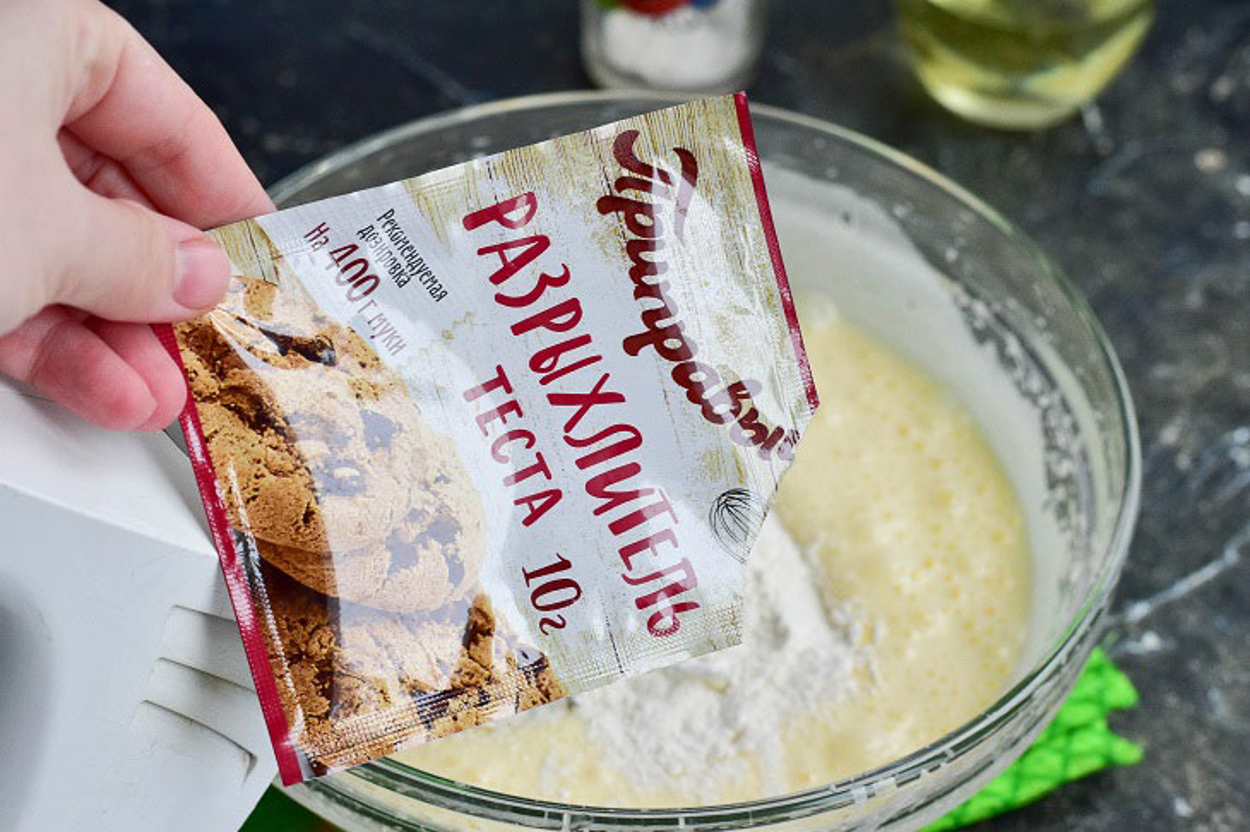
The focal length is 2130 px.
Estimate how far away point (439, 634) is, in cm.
54.4
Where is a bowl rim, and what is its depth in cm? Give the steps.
Position in the image: (858, 781)
Edges: (612, 89), (886, 788)
Span in pixels = sqrt((886 - 612)^2 + (788 - 89)^2) = 751 px
Physical span ≈ 20.0 cm
Depth = focal length * physical span / span in pixels = 2130 * 20.0 / 751 = 56.7 cm
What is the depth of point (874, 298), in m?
0.759
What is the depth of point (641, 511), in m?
0.548
